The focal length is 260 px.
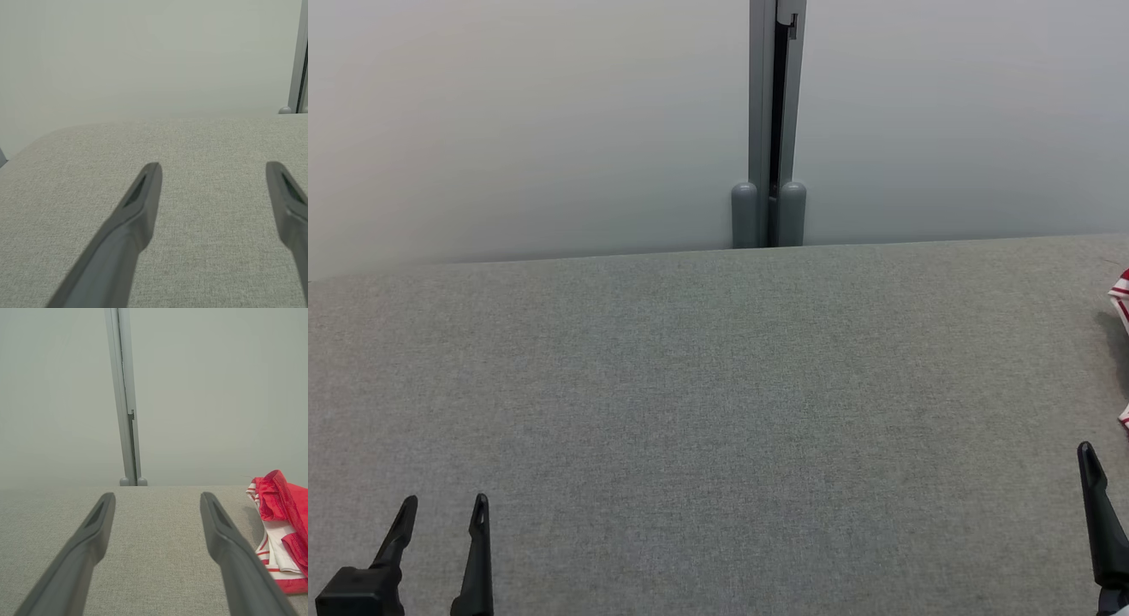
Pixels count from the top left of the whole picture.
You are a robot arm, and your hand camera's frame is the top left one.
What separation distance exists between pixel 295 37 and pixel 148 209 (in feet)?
2.471

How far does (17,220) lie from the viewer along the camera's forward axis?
325 millimetres

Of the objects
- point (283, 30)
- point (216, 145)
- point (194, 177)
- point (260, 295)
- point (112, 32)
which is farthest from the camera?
point (112, 32)

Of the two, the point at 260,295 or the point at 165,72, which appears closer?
the point at 260,295

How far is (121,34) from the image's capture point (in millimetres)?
741

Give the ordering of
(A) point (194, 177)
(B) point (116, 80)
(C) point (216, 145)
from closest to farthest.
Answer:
(A) point (194, 177) → (C) point (216, 145) → (B) point (116, 80)

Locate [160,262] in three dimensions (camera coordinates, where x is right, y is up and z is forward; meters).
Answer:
(0.007, -0.095, 0.234)

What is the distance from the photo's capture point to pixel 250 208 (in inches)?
10.22

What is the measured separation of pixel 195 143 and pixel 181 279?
21.4cm

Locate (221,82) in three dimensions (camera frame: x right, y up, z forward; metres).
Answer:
(0.197, 0.215, 0.753)

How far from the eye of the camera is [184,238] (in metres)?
0.248

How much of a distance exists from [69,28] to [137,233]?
797 mm

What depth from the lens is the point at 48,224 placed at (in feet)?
1.000

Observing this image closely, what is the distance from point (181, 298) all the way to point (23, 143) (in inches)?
36.31

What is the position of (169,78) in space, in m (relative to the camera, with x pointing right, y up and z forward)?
(0.046, 0.221, 0.780)

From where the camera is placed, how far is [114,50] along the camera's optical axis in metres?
0.770

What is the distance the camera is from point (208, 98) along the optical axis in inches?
30.98

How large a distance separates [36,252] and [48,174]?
137 mm

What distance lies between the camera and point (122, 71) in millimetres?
797

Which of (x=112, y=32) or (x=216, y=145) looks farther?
(x=112, y=32)

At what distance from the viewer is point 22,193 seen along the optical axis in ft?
1.206

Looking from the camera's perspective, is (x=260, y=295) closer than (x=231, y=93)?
Yes

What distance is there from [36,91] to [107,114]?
0.708 ft
